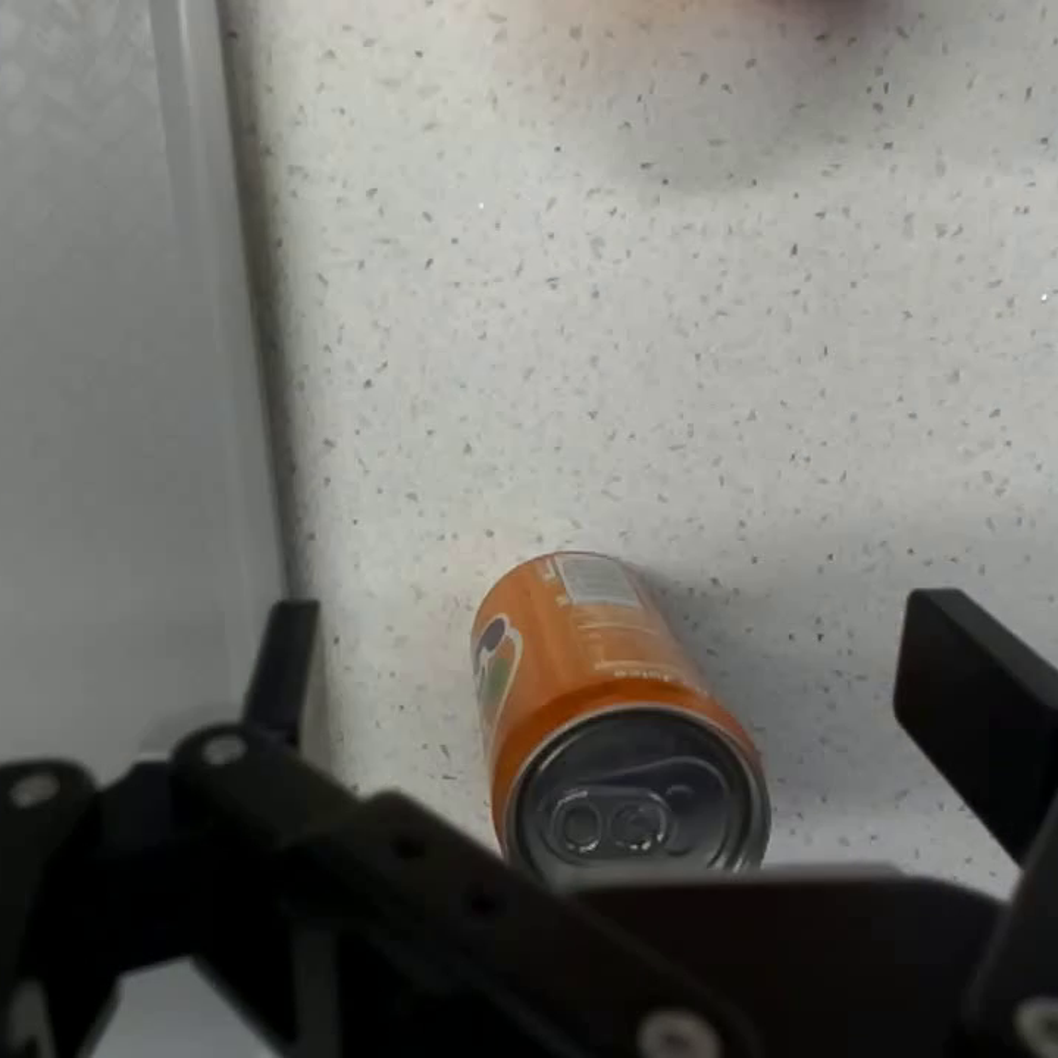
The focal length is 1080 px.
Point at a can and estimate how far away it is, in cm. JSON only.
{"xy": [578, 645], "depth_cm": 24.0}
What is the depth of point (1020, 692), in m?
0.130
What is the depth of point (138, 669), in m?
0.316
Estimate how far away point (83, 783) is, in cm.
11.1
